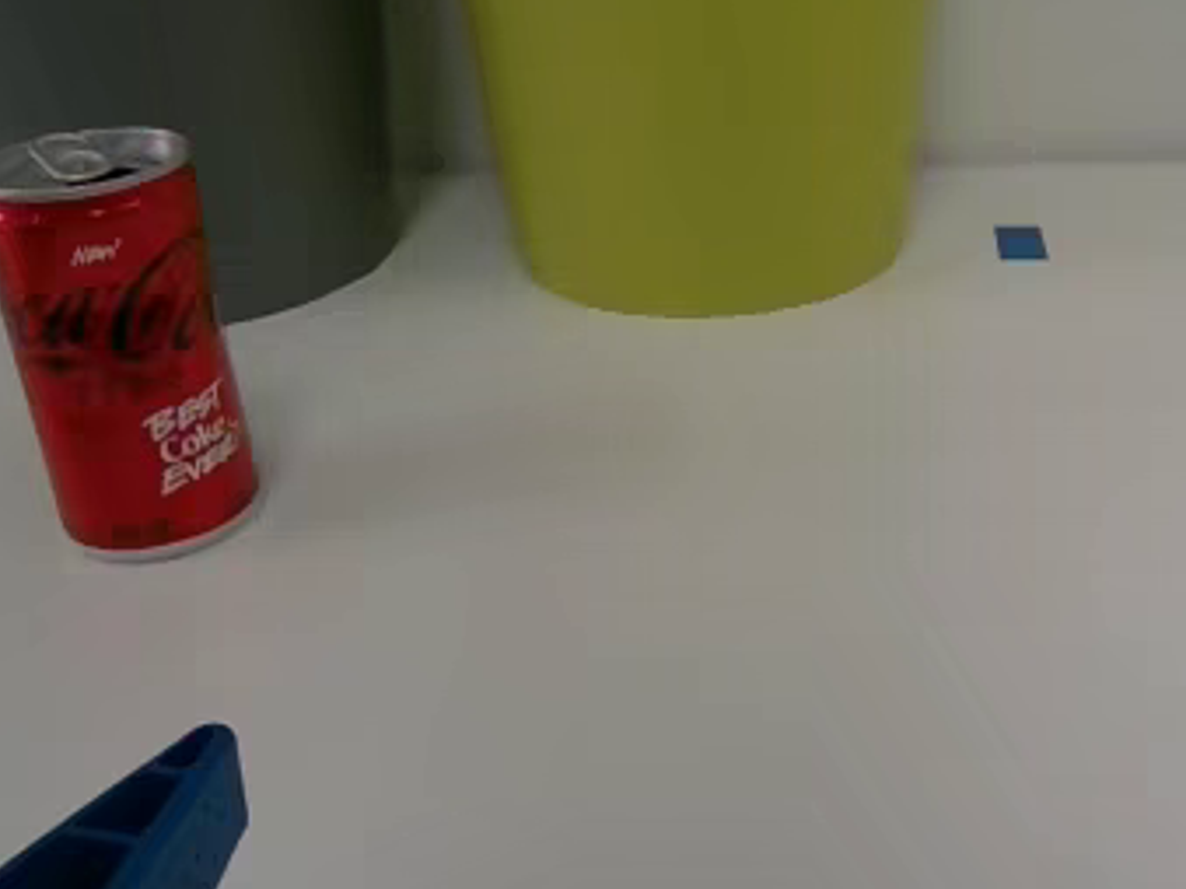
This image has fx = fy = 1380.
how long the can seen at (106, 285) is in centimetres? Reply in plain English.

The object referred to as the can seen at (106, 285) is roughly 11.2 cm long.

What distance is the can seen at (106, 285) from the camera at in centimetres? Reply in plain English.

Along the camera's viewing axis, the can seen at (106, 285) is 33.0 cm out.

